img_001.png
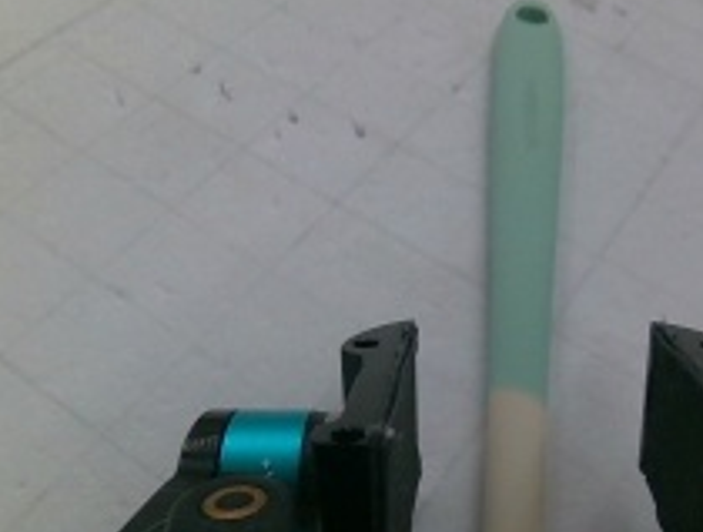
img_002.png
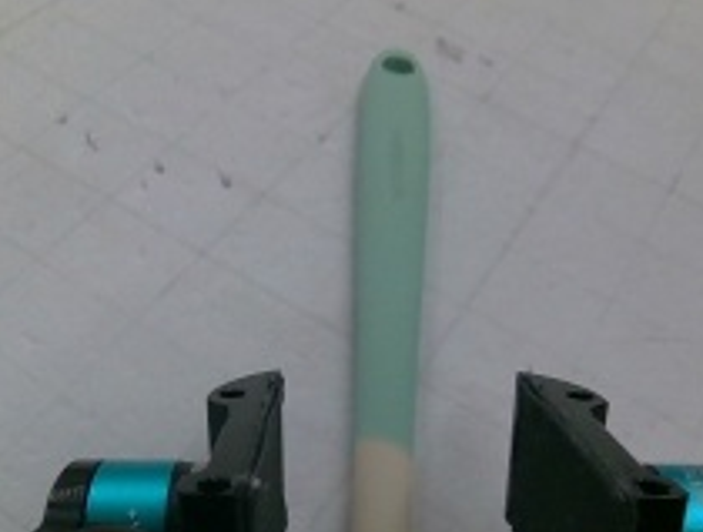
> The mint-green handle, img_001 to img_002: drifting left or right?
left
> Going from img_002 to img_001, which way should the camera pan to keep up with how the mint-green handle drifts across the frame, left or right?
right
